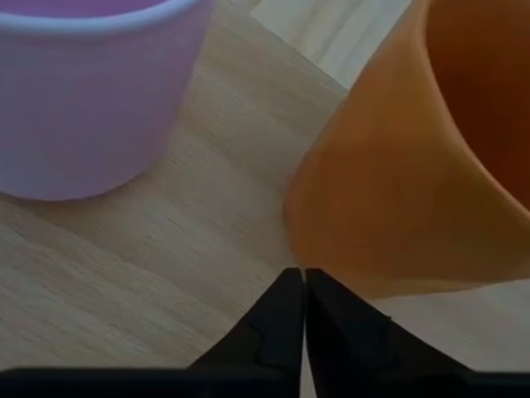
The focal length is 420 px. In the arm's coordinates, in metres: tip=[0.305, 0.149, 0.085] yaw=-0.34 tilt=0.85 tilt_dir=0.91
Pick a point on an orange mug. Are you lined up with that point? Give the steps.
Orange mug: pixel (521, 109)
Spot straight below the gripper: (251, 328)
Error right in the image ≈ 0.073 m
Error up in the image ≈ 0.066 m
Image right, in the arm's axes = (cos(yaw), sin(yaw)) = (cos(-0.34), sin(-0.34)) = (0.943, -0.333)
Image up, in the arm's axes = (-sin(yaw), cos(yaw)) = (0.333, 0.943)
Move = error right · image right + error up · image up = 0.073 · (0.943, -0.333) + 0.066 · (0.333, 0.943) = (0.091, 0.038) m
Goal = tip + move = (0.305, 0.149) + (0.091, 0.038) = (0.396, 0.187) m
Length of the move = √(0.091² + 0.038²) = 0.099 m
Lined up (within 0.02 m)? 0.099 ≥ 0.02, so no
